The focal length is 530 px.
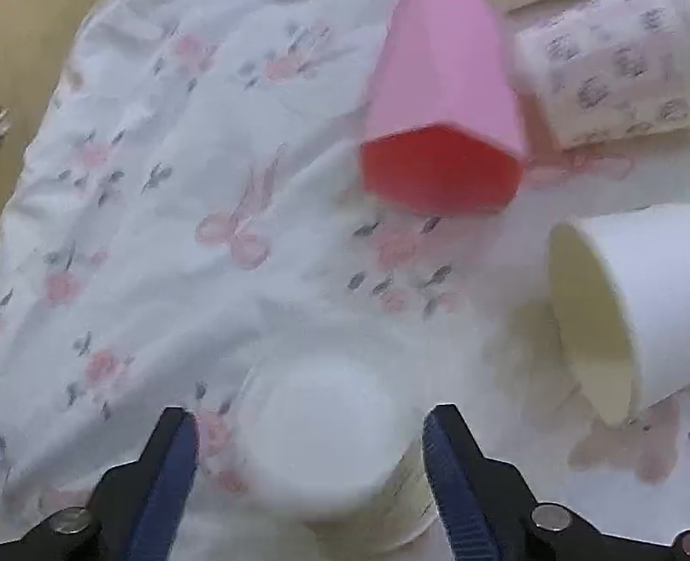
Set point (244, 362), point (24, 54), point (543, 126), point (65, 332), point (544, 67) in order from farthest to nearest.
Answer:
point (24, 54)
point (65, 332)
point (244, 362)
point (543, 126)
point (544, 67)

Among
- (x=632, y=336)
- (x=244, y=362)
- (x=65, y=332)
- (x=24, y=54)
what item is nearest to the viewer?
(x=632, y=336)

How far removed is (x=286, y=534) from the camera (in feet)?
0.652

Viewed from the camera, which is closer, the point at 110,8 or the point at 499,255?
the point at 499,255

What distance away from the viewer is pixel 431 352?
211mm

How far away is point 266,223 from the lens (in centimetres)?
25.1

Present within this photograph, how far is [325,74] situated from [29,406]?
0.242 meters

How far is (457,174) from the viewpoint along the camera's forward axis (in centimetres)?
19.5

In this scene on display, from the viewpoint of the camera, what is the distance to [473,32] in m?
0.192

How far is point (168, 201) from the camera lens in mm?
272

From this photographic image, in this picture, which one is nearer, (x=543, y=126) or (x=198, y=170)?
(x=543, y=126)

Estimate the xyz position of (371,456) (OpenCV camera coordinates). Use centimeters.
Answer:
(0.8, 4.9, 14.3)

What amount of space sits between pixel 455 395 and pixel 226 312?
0.362ft

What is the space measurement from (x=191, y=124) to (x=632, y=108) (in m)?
0.229

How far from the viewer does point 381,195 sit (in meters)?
0.217

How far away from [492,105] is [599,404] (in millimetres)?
113

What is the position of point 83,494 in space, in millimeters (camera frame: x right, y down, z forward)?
(-131, 109, 226)

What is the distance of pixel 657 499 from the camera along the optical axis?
156 millimetres

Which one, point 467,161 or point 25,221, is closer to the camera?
point 467,161

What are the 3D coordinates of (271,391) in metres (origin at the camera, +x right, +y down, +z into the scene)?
(-0.022, 0.034, 0.158)

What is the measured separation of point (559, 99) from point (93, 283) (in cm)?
24.9

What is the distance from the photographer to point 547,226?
208 mm

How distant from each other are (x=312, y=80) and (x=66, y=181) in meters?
0.158
